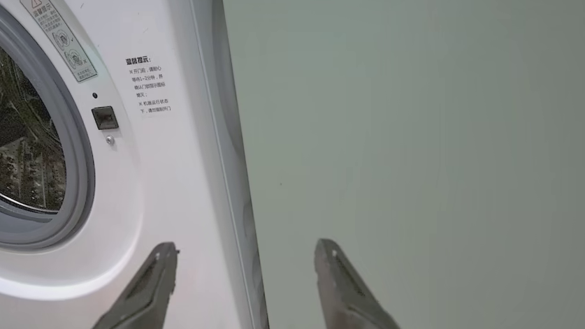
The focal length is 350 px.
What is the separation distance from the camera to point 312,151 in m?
0.319

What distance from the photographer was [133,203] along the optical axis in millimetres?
368

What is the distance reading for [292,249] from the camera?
1.217 feet

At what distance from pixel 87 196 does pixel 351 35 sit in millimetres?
332

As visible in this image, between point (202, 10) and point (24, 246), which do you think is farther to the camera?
point (24, 246)

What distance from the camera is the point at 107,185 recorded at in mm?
363

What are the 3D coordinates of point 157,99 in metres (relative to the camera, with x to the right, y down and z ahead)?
(-0.119, -0.057, 0.295)

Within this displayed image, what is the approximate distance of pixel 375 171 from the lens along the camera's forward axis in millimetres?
326

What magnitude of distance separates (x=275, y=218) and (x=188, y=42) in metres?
0.187

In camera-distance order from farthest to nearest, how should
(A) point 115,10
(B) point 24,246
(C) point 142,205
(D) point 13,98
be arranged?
(D) point 13,98
(B) point 24,246
(C) point 142,205
(A) point 115,10

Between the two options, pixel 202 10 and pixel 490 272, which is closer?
pixel 202 10

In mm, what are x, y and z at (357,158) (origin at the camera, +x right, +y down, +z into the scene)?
(57, -4, 320)

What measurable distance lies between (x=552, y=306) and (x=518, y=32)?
303 millimetres

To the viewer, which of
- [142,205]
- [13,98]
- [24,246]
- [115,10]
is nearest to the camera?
[115,10]

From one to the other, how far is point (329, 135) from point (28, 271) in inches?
18.96

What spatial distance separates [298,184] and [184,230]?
0.138 metres

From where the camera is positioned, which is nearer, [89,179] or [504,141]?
[504,141]

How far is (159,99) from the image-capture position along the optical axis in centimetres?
29.5

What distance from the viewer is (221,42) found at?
289 millimetres

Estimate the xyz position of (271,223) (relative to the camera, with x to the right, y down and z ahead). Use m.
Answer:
(-0.022, 0.063, 0.356)

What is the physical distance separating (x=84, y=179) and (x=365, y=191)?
305mm

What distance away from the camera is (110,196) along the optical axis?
0.370 metres

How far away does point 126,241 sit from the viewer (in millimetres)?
394
